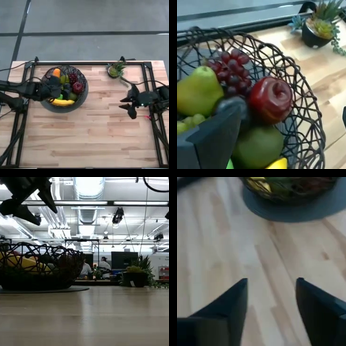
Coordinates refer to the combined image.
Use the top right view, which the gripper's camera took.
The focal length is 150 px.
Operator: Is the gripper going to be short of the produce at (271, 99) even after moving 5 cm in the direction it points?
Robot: Yes.
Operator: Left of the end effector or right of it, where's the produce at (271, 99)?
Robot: Left.
